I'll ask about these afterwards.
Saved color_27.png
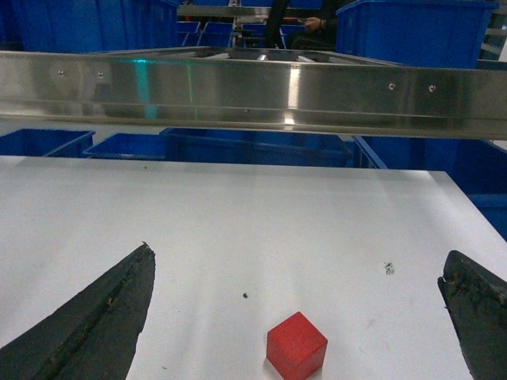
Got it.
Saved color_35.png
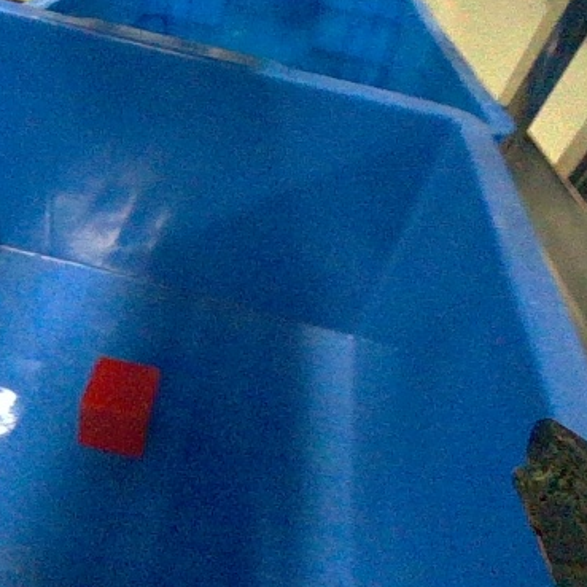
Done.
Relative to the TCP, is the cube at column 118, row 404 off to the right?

Nope.

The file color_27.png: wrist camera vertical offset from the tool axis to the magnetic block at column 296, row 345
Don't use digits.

Down: seventeen centimetres.

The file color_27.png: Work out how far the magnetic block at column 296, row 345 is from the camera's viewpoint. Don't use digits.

Twenty-six centimetres.

